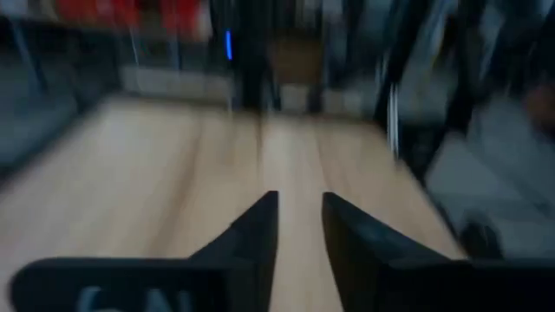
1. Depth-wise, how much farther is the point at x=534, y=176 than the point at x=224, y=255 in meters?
2.30
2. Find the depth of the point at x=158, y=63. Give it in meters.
3.48
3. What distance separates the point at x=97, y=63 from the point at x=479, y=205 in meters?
3.94
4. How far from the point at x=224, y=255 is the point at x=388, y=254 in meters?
0.04
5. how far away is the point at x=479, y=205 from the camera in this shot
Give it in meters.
1.98
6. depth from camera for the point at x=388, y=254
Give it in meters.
0.06
